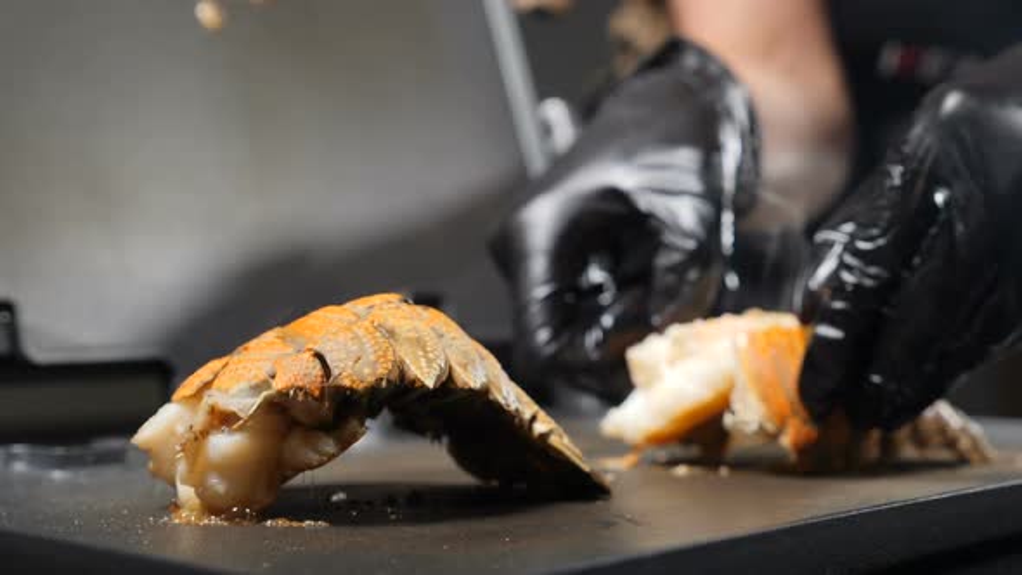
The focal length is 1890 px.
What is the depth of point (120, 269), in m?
0.58
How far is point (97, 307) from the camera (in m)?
0.58
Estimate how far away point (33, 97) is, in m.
0.56
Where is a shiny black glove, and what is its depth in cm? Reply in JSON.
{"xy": [631, 220], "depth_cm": 58.6}
